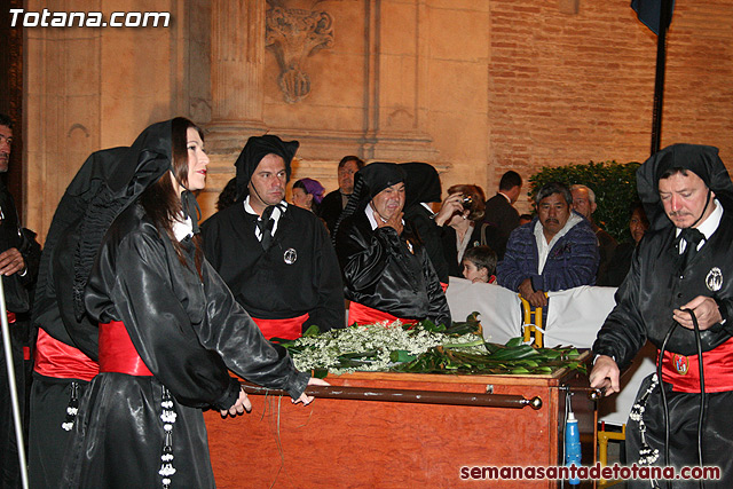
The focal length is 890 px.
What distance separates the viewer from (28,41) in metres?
10.1

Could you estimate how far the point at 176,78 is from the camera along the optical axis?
398 inches

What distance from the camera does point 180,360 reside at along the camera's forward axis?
3.33m

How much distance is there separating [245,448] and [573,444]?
1519mm

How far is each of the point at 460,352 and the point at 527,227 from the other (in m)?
2.90

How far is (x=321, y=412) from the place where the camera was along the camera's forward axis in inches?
162

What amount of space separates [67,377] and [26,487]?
129 centimetres

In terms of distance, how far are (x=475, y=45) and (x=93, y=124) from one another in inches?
194

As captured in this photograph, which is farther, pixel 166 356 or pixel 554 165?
pixel 554 165

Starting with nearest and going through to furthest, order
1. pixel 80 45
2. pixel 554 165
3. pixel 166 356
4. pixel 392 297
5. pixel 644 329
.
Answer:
pixel 166 356 < pixel 644 329 < pixel 392 297 < pixel 80 45 < pixel 554 165

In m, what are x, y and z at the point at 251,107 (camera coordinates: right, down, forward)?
(-1.31, -1.57, 10.16)

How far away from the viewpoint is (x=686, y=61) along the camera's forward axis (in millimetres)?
13906

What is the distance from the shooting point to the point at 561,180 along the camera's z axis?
963 centimetres

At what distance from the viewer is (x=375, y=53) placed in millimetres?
11188

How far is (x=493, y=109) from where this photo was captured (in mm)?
12914

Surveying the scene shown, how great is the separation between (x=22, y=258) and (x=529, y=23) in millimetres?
9295

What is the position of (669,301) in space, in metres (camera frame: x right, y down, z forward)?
(1.32, 0.25, 3.89)

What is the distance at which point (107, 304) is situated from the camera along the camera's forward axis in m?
3.45

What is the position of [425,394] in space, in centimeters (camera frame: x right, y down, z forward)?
(26, 66, 390)

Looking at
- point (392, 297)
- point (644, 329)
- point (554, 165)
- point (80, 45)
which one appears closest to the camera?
point (644, 329)

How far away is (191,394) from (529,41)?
10786 millimetres

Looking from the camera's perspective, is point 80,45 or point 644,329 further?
point 80,45

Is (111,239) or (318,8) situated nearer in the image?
(111,239)
